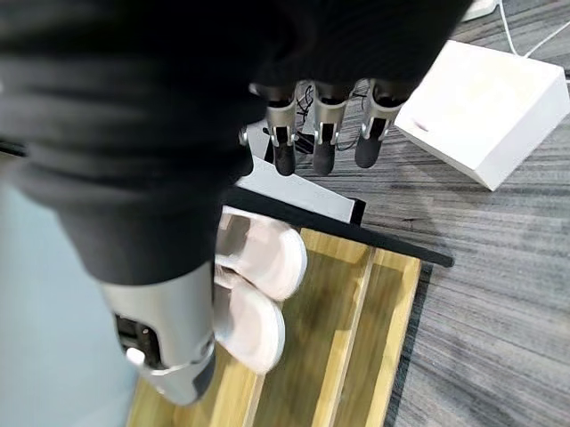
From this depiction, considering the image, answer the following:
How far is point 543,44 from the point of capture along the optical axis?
58.4cm

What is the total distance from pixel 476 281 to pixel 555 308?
13.1cm

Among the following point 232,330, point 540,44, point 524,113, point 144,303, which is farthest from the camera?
point 540,44

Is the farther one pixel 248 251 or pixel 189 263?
pixel 248 251

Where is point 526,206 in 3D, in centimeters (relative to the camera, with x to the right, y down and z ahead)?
(51.5, -4.0, 56.5)

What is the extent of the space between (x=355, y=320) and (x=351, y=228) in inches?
7.39

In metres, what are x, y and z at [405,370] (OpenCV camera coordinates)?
(0.321, 0.348, 0.677)

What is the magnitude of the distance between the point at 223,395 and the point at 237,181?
0.480 m

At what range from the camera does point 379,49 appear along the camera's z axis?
6.7 centimetres

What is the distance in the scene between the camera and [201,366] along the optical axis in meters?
0.085

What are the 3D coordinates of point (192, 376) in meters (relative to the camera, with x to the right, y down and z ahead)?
(-0.024, 0.045, 0.084)

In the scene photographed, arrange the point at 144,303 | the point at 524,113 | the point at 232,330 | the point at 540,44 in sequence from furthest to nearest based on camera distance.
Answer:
the point at 540,44
the point at 524,113
the point at 232,330
the point at 144,303

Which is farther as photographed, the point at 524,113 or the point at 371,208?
the point at 371,208

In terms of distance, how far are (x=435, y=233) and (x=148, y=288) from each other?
0.765 meters

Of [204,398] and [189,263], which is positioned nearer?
[189,263]

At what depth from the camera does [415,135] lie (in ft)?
2.083

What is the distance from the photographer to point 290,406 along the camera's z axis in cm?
54.8

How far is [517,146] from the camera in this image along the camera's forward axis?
1.766 ft

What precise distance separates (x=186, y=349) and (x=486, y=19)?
999mm

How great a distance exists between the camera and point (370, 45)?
65mm

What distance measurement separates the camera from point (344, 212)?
828 millimetres

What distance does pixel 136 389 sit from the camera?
522 millimetres

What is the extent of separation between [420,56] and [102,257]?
9.0 centimetres
